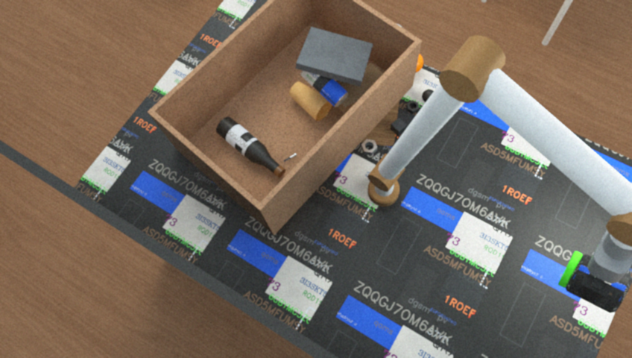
Q: Tell me the distance from the viewpoint to the block located at <398, 127>. [m] Answer in a sentence.
A: The block located at <398, 127> sits 1.44 m from the camera.
Q: Is the separation between the cup located at <310, 101> and the camera under 0.76 m? Reply YES or NO.
A: NO
Q: Give me the depth of the bottle located at <247, 145>. [m] Answer in a sentence.
A: From the viewpoint of this photo, the bottle located at <247, 145> is 1.42 m away.
